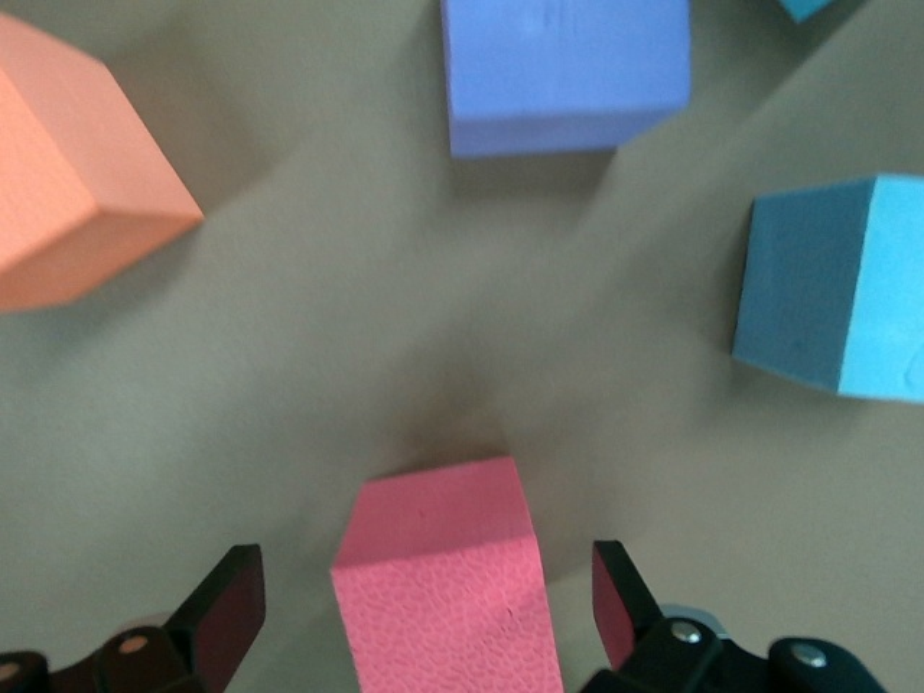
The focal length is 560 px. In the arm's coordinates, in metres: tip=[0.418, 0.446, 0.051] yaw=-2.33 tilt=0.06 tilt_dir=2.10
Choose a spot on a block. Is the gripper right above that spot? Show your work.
Block: pixel (449, 592)
Where the gripper would land: (428, 552)
Offset right in the image ≈ 0.007 m
Offset up in the image ≈ -0.009 m
Image right, in the arm's axes = (cos(yaw), sin(yaw)) = (cos(-2.33), sin(-2.33)) = (-0.688, -0.725)
Image up, in the arm's axes = (-sin(yaw), cos(yaw)) = (0.725, -0.688)
Move = offset right × image right + offset up × image up = 0.007 × (-0.688, -0.725) + (-0.009) × (0.725, -0.688) = (-0.011, 0.001) m
Target = tip + move = (0.418, 0.446) + (-0.011, 0.001) = (0.407, 0.447) m
Distance to move = √((-0.011)² + 0.001²) = 0.011 m
Lined up (within 0.02 m)? 0.011 < 0.02, so yes
